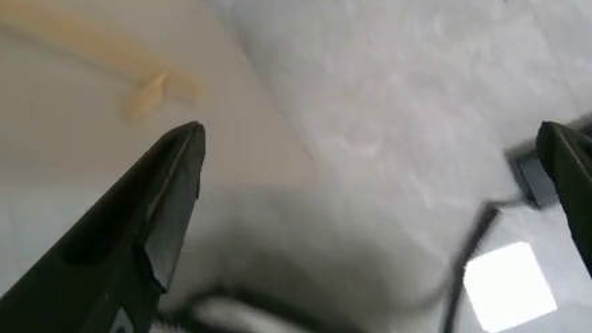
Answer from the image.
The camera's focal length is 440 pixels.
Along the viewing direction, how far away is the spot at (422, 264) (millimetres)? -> Around 765 mm.
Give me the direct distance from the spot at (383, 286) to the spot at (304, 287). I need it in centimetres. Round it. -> The distance is about 14 cm.
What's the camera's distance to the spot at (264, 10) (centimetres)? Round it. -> Maybe 86 cm.
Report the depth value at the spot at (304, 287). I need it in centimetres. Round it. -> It's 81 cm away.
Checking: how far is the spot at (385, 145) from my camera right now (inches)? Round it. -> About 31 in.
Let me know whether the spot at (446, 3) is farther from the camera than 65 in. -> nope
